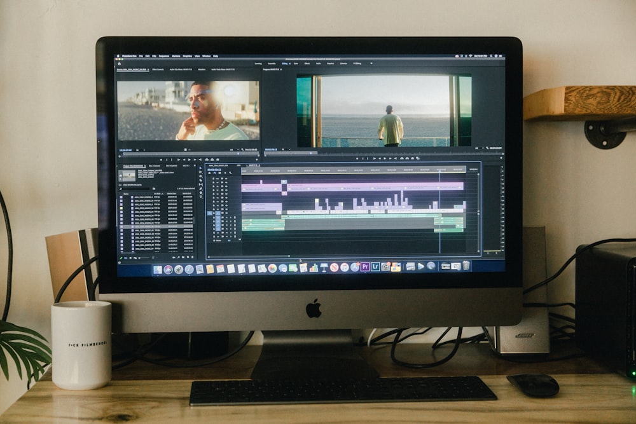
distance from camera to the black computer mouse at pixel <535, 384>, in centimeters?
116.1 cm
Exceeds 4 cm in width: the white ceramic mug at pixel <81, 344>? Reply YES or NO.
YES
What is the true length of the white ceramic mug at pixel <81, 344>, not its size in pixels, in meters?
0.125 m
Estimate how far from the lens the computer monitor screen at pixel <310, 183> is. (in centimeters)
125.1 cm
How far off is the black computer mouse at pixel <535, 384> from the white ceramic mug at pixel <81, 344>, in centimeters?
63.4 cm
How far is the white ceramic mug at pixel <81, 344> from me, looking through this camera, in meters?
1.170 m
